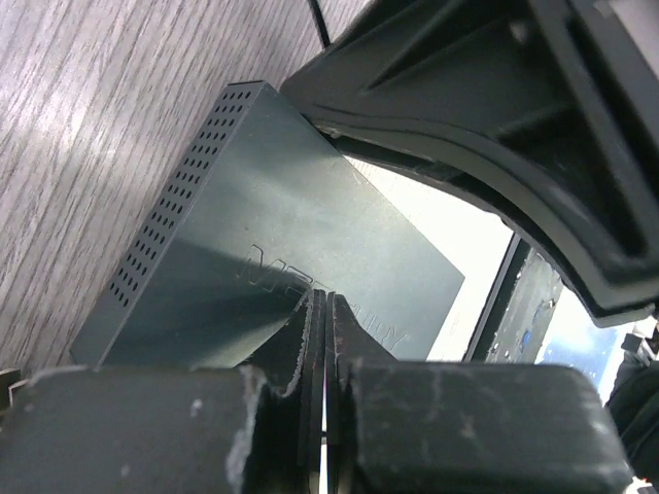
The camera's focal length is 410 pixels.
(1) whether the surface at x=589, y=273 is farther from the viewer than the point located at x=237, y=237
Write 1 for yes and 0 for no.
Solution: 0
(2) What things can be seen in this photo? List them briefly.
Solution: A grey-green box, black gripper parts, a wood-grain surface, a thin black cable.
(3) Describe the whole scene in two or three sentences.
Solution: A flat, dark grey-green box with rows of small holes along one edge lies on a surface with a streaky wood-grain look. Black gripper parts reach in from the bottom and the upper right, casting a shadow on the box. The right side shows a cluttered background with a bright bluish patch.
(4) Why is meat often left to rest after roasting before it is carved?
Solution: Resting helps the meat keep its juices when it is cut.
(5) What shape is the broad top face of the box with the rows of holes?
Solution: It is rectangular.
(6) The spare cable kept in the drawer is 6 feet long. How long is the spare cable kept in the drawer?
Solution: The spare cable is 6 feet long.
